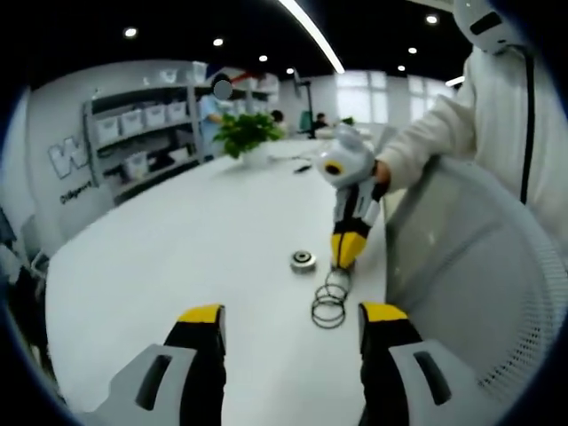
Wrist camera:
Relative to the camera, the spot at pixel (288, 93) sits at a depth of 4472 millimeters.
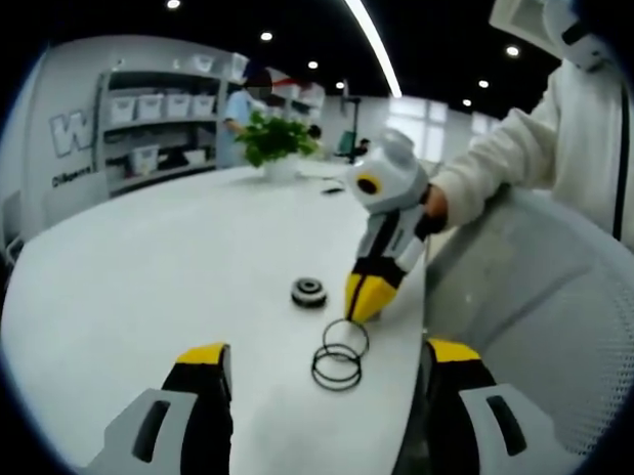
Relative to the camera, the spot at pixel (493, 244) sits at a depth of 217 millimeters.
